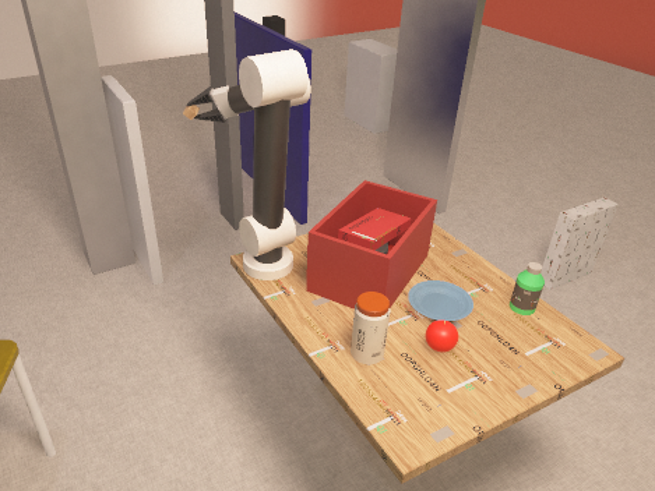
The spot at (277, 225) is more remote from the camera than the jar near (370, 328) by 23 cm.
Along the camera's viewing axis, the spot at (422, 257) is 148 cm out.
The z-distance from the camera to the plate near (440, 300) is 136 cm.
From the lens, the bottle near (527, 290) is about 130 cm away.
The z-distance from the camera to the spot at (372, 268) is 124 cm.
From the viewpoint of this photo, the box near (374, 229) is 134 cm away.
The camera sees the spot at (327, 265) at a depth of 130 cm.
The depth of the spot at (450, 7) is 258 cm.
